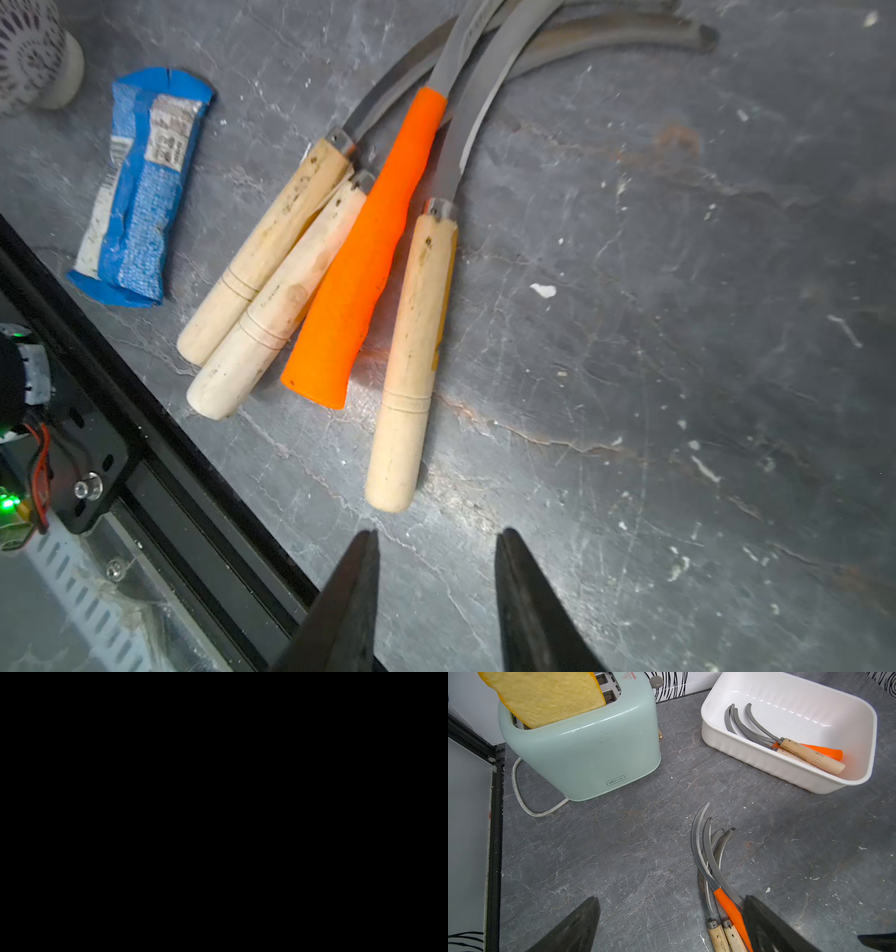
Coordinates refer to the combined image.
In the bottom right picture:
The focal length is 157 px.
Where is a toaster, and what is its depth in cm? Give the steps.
Location: (593, 752)
Edges: (518, 755), (657, 718)
Size in pixels = sqrt((657 - 518)**2 + (755 - 718)**2) = 144 px
True size ~ 20.8 cm
Depth = focal length * true size / size in pixels = 157 * 20.8 / 144 = 22.7 cm
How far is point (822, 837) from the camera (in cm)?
32.7
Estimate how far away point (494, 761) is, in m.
0.43
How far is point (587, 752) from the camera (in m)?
0.24
